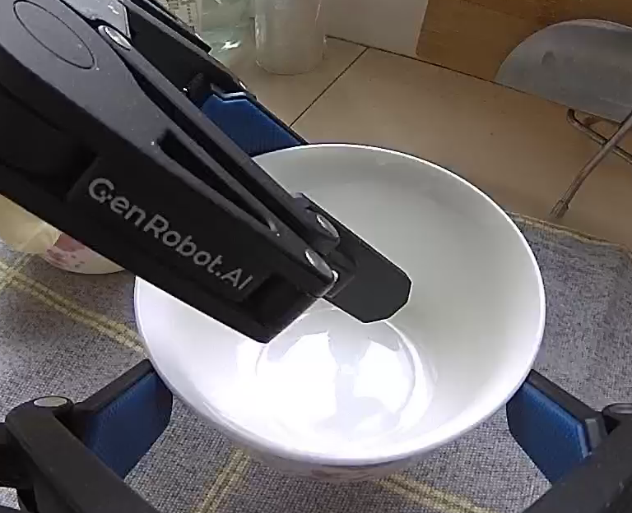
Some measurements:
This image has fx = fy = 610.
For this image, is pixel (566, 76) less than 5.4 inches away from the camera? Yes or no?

No.

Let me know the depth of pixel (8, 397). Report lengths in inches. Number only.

8.8

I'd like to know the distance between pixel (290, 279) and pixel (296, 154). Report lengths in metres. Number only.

0.075

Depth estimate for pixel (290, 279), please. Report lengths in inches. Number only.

4.0

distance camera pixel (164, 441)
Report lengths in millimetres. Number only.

217

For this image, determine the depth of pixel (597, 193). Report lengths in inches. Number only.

12.4

